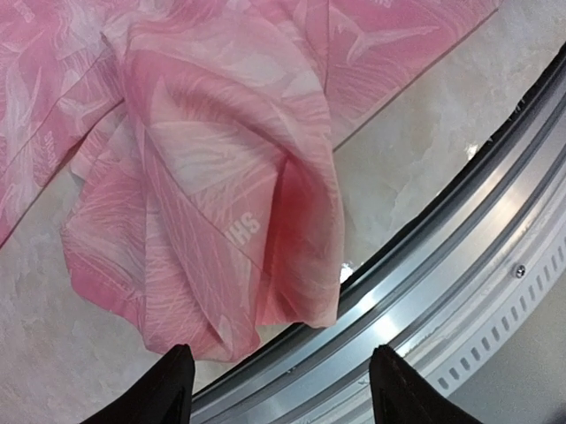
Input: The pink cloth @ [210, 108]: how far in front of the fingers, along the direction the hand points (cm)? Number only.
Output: 3.9
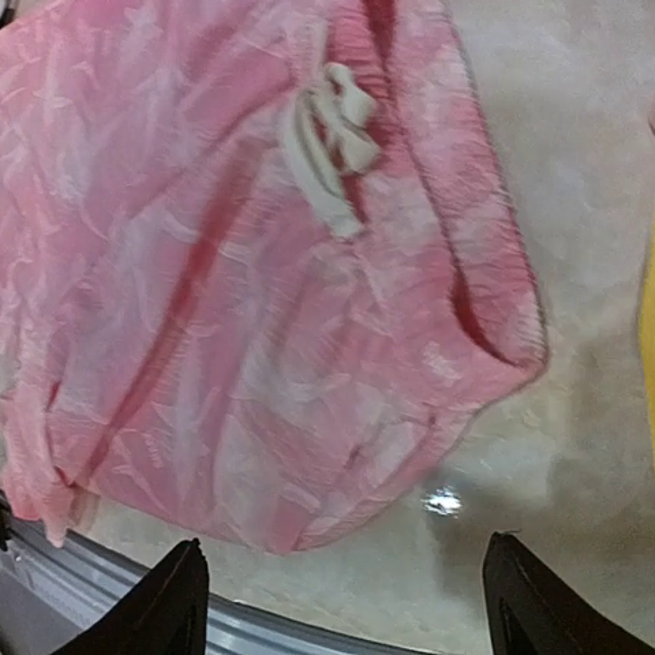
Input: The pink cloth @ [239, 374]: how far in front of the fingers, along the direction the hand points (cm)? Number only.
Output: 15.9
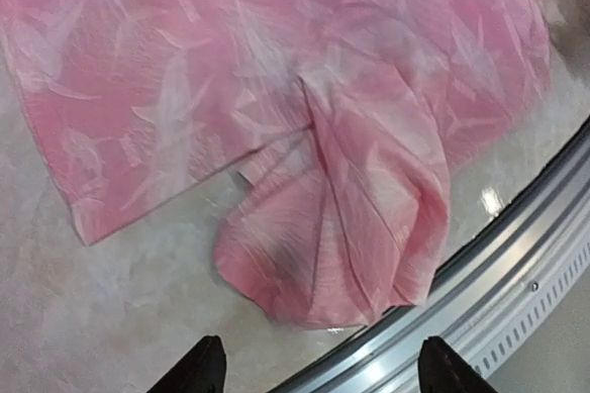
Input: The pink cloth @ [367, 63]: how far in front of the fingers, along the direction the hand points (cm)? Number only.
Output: 17.1
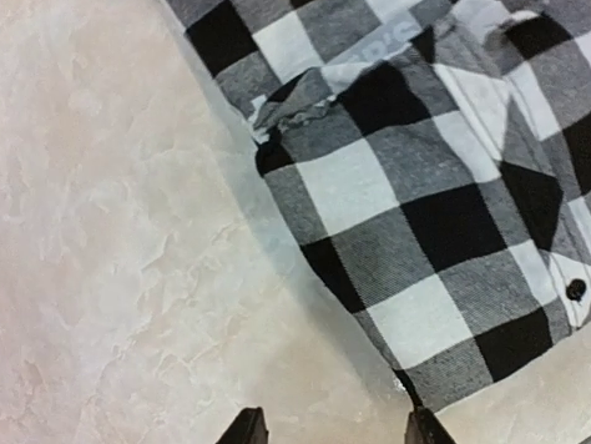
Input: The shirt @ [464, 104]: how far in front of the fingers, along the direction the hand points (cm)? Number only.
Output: 11.7
